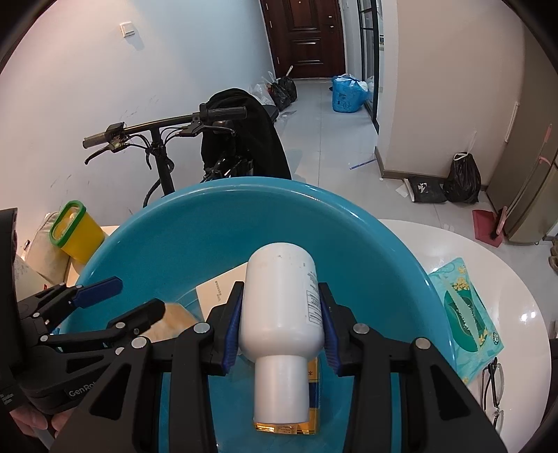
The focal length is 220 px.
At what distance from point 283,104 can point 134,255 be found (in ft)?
7.864

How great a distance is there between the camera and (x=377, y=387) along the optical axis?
45 millimetres

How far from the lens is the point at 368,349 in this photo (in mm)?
62

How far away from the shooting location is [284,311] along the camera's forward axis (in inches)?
3.34

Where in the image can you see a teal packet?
(467, 314)

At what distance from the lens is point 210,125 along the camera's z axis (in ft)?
1.532

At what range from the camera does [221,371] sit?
62 millimetres

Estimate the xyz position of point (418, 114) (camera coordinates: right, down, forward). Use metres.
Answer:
(0.792, -0.668, 0.877)

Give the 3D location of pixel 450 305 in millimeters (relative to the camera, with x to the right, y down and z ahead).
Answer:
(155, 65, 138)

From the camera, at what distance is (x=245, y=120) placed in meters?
0.775

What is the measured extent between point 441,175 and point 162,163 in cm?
161.2

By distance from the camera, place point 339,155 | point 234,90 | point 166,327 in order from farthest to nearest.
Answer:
point 339,155 > point 234,90 > point 166,327

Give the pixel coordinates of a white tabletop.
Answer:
(486, 254)

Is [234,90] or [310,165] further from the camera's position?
[310,165]

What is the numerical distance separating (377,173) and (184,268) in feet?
4.732

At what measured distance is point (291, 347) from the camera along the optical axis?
0.077 metres

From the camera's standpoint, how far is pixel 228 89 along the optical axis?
2.446ft

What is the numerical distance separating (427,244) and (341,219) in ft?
0.488

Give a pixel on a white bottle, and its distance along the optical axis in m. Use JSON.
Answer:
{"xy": [279, 303], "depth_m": 0.088}

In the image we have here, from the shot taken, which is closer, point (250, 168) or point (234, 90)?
point (234, 90)
